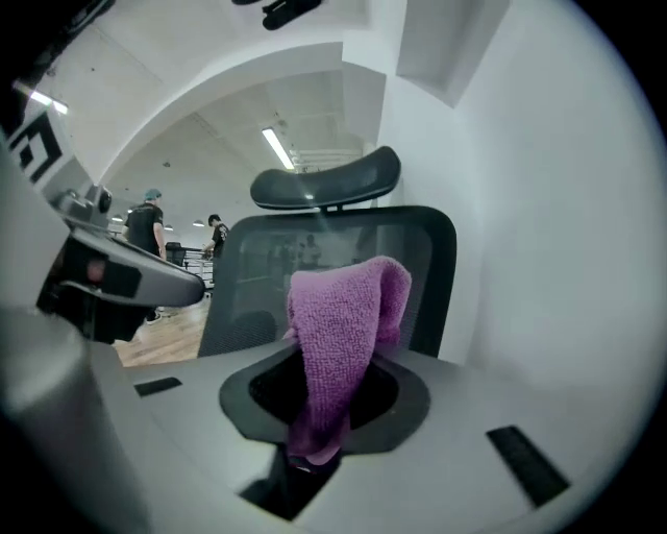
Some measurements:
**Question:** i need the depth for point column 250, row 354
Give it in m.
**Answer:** Point column 250, row 354 sits about 0.070 metres away.

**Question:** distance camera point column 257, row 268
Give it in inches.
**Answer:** Roughly 13.5 inches from the viewpoint.

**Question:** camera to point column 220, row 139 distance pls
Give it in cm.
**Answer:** It's about 236.9 centimetres away.

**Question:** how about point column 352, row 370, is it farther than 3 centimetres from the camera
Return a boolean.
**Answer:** true

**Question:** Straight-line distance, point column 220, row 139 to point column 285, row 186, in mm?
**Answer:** It comes to 3762 millimetres.

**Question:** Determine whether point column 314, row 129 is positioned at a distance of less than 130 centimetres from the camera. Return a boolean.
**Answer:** false

